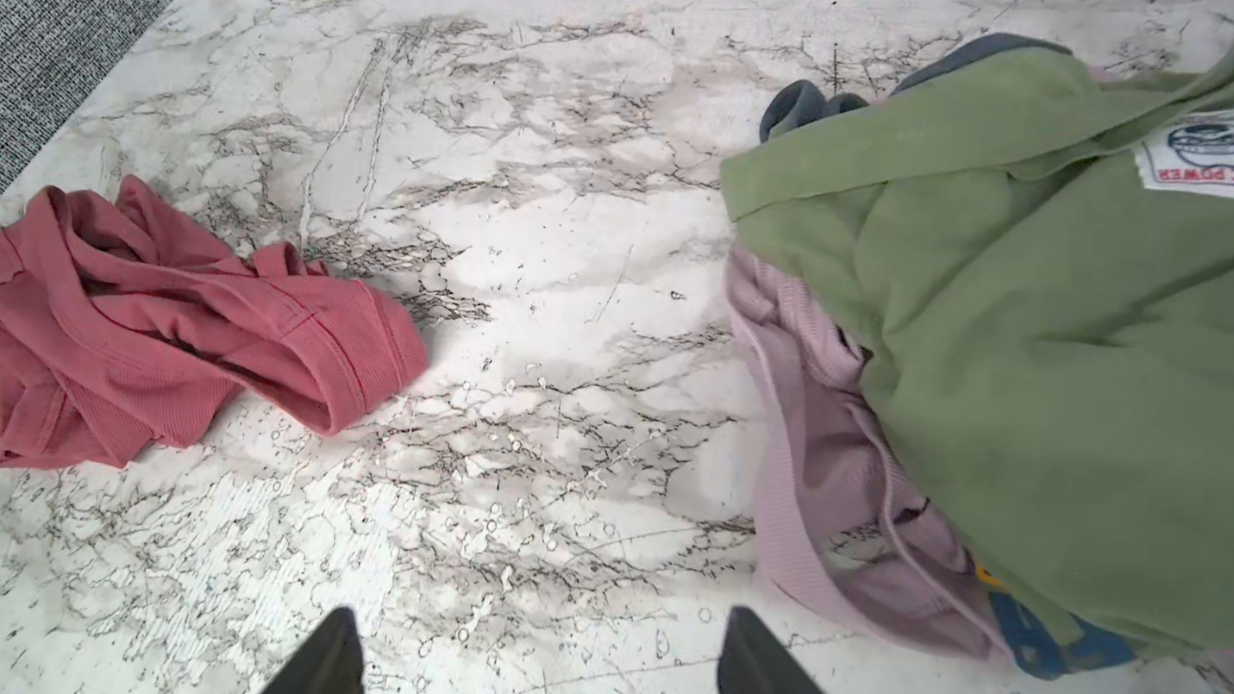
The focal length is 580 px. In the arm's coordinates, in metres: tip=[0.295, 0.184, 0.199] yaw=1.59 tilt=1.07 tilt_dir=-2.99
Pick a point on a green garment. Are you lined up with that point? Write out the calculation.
Green garment: pixel (1129, 384)
Going straight down, the gripper lands at: (645, 691)
Error right in the picture ~ 0.152 m
Error up in the picture ~ 0.063 m
Picture right, in the arm's axes = (cos(yaw), sin(yaw)) = (cos(1.59), sin(1.59)) = (-0.019, 1.000)
Picture up, in the arm's axes = (-sin(yaw), cos(yaw)) = (-1.000, -0.019)
Move = error right * picture right + error up * picture up = 0.152 * (-0.019, 1.000) + 0.063 * (-1.000, -0.019) = (-0.066, 0.151) m
Target = tip + move = (0.295, 0.184) + (-0.066, 0.151) = (0.229, 0.335) m
Distance to move = sqrt((-0.066)**2 + 0.151**2) = 0.165 m
Lined up (within 0.02 m)? 0.165 >= 0.02, so no
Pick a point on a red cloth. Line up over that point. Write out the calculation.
Red cloth: pixel (122, 322)
Going straight down, the gripper lands at: (645, 691)
Error right in the picture ~ -0.296 m
Error up in the picture ~ 0.186 m
Picture right, in the arm's axes = (cos(yaw), sin(yaw)) = (cos(1.59), sin(1.59)) = (-0.019, 1.000)
Picture up, in the arm's axes = (-sin(yaw), cos(yaw)) = (-1.000, -0.019)
Move = error right * picture right + error up * picture up = -0.296 * (-0.019, 1.000) + 0.186 * (-1.000, -0.019) = (-0.180, -0.300) m
Target = tip + move = (0.295, 0.184) + (-0.180, -0.300) = (0.115, -0.116) m
Distance to move = sqrt((-0.180)**2 + (-0.300)**2) = 0.350 m
Already lined up (within 0.02 m)? 0.350 >= 0.02, so no
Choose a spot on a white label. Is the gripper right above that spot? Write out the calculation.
White label: pixel (1226, 153)
Going straight down, the gripper lands at: (645, 691)
Error right in the picture ~ 0.217 m
Error up in the picture ~ 0.136 m
Picture right, in the arm's axes = (cos(yaw), sin(yaw)) = (cos(1.59), sin(1.59)) = (-0.019, 1.000)
Picture up, in the arm's axes = (-sin(yaw), cos(yaw)) = (-1.000, -0.019)
Move = error right * picture right + error up * picture up = 0.217 * (-0.019, 1.000) + 0.136 * (-1.000, -0.019) = (-0.140, 0.214) m
Target = tip + move = (0.295, 0.184) + (-0.140, 0.214) = (0.155, 0.398) m
Distance to move = sqrt((-0.140)**2 + 0.214**2) = 0.256 m
Lined up (within 0.02 m)? 0.256 >= 0.02, so no
